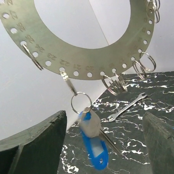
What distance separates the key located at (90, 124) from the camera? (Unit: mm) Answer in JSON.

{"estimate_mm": 140}

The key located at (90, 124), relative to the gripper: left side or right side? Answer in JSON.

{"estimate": "left"}

